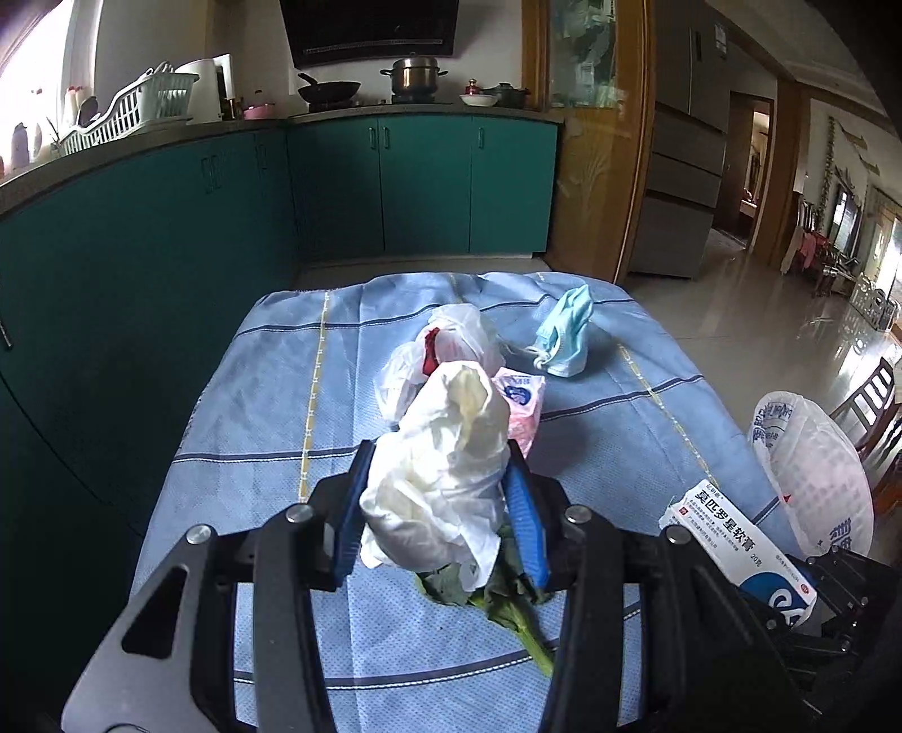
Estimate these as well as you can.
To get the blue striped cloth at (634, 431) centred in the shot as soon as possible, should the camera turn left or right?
right

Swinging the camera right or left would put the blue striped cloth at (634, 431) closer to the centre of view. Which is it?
right

